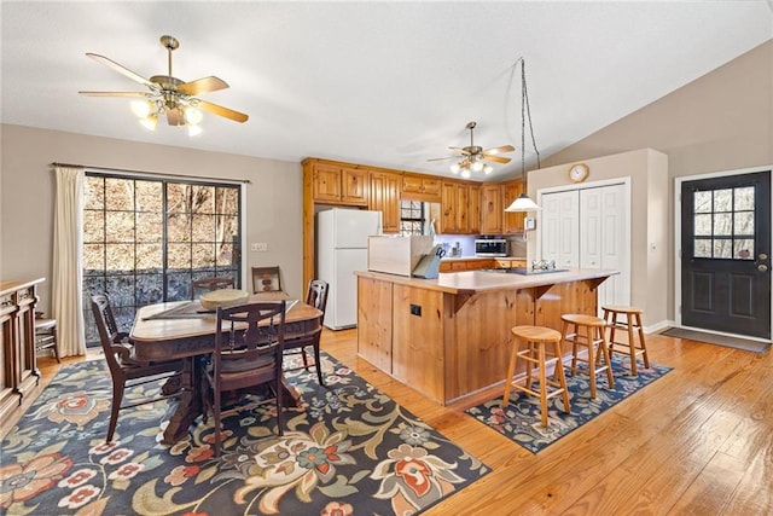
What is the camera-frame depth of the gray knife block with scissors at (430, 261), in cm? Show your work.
Edges: (437, 244), (425, 279)
Actual size across the view ≈ 30.8 cm
Size in pixels = √((437 − 425)² + (279 − 244)²) = 37 px
Focal length ≈ 350 px
Distance from the camera = focal length × actual size / size in pixels = 350 × 30.8 / 37 = 291.4 cm
